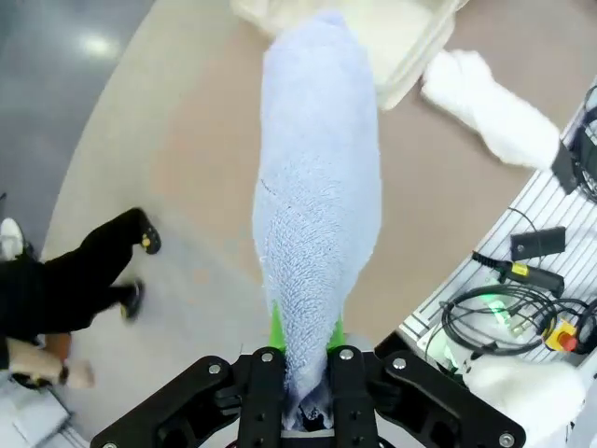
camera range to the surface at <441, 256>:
55.7 cm
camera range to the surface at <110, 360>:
203.7 cm
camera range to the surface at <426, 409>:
9.1 cm
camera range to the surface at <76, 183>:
178.6 cm
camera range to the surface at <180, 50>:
146.8 cm
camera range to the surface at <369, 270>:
59.3 cm
